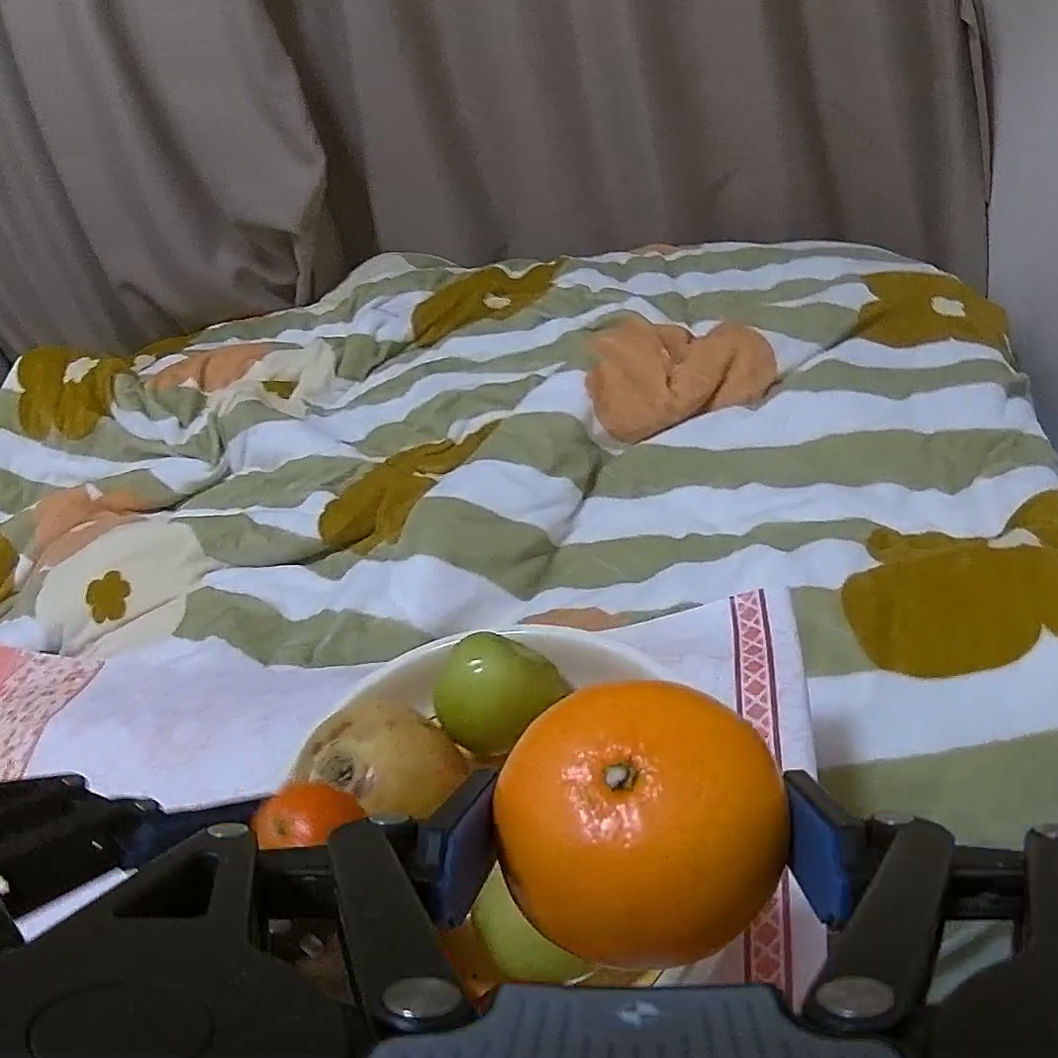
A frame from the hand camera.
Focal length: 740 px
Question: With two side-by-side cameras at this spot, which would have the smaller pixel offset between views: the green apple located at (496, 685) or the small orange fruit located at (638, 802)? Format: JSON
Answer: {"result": "the green apple"}

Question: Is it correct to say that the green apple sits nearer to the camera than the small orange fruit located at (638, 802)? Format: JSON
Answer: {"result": "no"}

